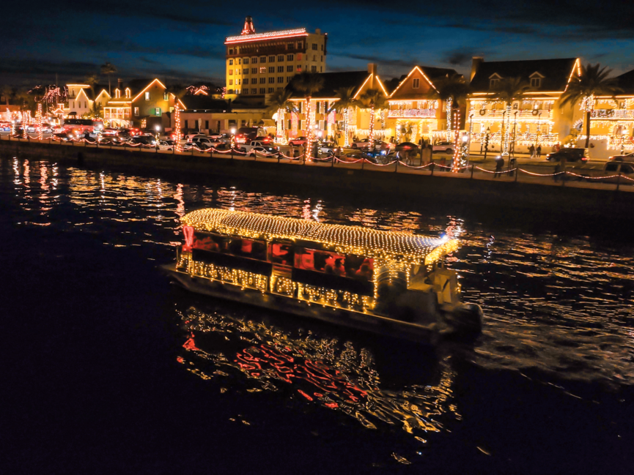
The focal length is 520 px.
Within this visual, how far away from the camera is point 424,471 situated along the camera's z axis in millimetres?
7513

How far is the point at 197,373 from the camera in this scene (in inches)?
395

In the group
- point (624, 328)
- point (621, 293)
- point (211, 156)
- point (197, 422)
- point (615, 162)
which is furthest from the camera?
point (211, 156)

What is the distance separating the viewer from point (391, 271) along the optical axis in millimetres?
10865

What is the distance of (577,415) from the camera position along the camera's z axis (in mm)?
8830

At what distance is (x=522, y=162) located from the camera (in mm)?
44698

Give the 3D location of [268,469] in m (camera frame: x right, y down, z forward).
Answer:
(-0.70, 3.34, 7.53)

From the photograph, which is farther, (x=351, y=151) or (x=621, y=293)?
(x=351, y=151)

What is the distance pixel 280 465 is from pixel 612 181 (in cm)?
2815

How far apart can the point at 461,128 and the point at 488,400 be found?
58.9 metres

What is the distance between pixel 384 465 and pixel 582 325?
24.5 feet

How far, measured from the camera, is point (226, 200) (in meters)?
32.0

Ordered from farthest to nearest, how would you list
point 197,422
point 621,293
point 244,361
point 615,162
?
point 615,162 > point 621,293 > point 244,361 > point 197,422

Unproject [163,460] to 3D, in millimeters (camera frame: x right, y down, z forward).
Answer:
(-2244, 3275, 7684)

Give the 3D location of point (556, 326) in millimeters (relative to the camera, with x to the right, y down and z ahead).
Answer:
(5755, 2129, 12479)

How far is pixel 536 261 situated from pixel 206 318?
12.2 m

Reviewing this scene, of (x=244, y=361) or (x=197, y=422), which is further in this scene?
(x=244, y=361)

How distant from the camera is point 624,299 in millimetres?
14601

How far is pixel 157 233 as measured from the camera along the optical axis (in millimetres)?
21799

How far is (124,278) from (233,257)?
474 centimetres

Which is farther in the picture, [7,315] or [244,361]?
[7,315]

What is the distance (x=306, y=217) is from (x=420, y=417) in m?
18.7

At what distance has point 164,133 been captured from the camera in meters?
76.8
